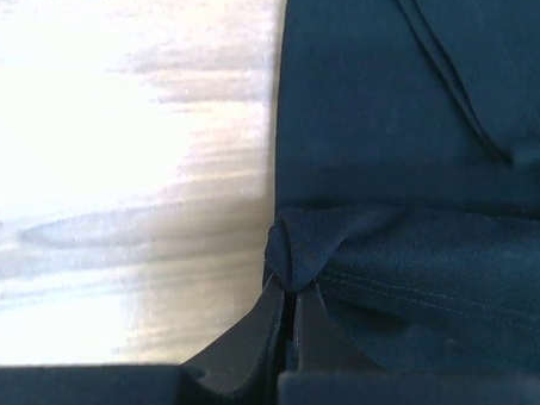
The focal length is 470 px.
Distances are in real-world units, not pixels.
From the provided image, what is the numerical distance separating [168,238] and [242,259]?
0.029 metres

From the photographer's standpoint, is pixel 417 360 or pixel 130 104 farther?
pixel 417 360

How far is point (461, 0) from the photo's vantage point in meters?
0.172

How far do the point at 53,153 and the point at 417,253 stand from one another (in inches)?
5.17

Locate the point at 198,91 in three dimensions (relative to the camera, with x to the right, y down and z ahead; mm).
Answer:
(-25, -40, 172)

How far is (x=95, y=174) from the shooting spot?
17.3cm

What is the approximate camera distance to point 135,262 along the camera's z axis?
0.179 metres

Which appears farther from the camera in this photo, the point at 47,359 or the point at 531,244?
the point at 47,359

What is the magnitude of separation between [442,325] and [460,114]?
84 mm

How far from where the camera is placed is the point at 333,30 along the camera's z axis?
17.1 centimetres

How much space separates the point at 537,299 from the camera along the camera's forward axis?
168 millimetres

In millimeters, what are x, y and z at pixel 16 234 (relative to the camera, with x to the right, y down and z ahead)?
(-90, 11, 173)

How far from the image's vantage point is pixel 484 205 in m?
0.191

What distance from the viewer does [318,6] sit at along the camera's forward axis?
0.555 ft

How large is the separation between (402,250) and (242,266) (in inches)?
2.50

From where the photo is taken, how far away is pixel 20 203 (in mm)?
171

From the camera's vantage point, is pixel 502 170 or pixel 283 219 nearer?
pixel 283 219

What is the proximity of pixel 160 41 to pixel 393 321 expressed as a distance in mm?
137

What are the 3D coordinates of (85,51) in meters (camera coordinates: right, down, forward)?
(-0.062, -0.051, 0.166)

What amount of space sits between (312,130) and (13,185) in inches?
4.21

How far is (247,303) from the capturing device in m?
0.188
